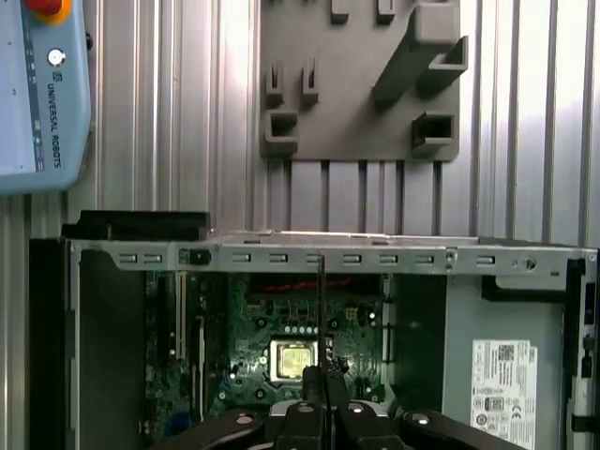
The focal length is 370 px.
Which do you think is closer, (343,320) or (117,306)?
(117,306)

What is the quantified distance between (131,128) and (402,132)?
0.28 m

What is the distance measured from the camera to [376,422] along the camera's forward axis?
0.338 ft

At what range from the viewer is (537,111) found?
385 millimetres

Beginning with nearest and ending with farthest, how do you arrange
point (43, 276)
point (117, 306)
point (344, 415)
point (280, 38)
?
1. point (344, 415)
2. point (43, 276)
3. point (117, 306)
4. point (280, 38)

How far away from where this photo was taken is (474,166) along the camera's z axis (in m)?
0.39

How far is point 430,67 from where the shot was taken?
1.117 feet

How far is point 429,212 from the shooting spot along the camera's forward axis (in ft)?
1.28

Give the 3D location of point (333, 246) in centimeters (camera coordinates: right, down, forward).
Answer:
(2.1, 1.0, 22.8)

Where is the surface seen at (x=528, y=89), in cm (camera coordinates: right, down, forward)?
(24.0, -14.7, 38.5)

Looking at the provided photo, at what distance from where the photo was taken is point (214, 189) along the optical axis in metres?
0.39

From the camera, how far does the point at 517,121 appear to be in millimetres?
385

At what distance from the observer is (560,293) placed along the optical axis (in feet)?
0.75

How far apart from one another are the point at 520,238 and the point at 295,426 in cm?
37.4

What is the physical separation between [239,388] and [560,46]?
0.49 metres

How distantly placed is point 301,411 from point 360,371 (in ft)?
0.97

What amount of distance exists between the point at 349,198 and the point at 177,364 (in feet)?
0.81

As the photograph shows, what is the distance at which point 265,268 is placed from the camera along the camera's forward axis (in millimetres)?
222

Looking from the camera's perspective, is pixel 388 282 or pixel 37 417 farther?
pixel 388 282

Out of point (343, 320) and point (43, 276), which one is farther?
point (343, 320)

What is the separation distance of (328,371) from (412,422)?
51mm

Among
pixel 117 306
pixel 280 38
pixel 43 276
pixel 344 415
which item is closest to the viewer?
pixel 344 415

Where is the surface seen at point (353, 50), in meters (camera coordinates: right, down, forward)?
(0.056, -0.184, 0.378)
